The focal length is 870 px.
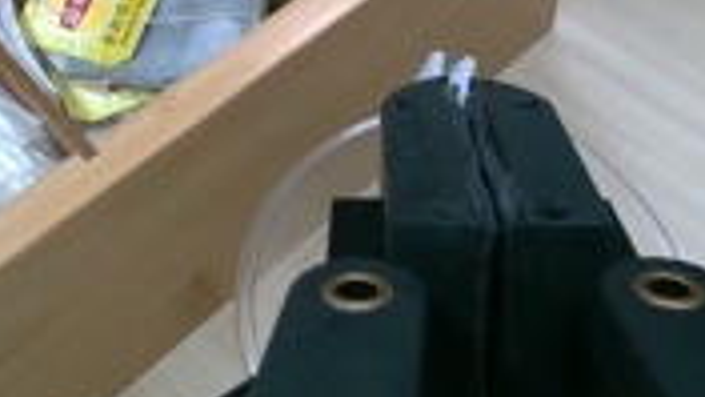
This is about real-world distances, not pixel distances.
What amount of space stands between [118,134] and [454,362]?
4.84 inches

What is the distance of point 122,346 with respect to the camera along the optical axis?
221 millimetres

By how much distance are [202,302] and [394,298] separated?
0.564 ft

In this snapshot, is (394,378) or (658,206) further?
(658,206)

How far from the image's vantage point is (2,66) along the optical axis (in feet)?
0.67

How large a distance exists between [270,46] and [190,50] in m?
0.04

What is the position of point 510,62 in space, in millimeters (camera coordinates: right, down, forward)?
(52, -45, 280)

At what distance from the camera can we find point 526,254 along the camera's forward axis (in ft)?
0.25

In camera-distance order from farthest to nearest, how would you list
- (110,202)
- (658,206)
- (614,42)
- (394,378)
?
(614,42) > (658,206) > (110,202) > (394,378)

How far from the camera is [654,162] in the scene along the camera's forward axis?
0.26 m

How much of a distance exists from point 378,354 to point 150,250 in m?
0.15

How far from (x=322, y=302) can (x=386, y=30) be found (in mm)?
155

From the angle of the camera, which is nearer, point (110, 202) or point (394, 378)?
point (394, 378)

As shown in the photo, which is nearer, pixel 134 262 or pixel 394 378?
pixel 394 378

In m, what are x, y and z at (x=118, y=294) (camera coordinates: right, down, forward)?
(-0.054, 0.022, 0.206)

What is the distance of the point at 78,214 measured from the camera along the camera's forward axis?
7.00 inches

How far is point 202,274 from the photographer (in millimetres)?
226

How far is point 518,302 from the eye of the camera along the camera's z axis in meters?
0.08

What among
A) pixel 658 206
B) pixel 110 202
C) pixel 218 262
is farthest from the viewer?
pixel 658 206

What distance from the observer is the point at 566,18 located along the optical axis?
29.1cm

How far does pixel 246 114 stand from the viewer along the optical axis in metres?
0.20

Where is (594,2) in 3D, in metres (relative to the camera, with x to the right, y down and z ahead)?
(0.084, -0.068, 0.294)
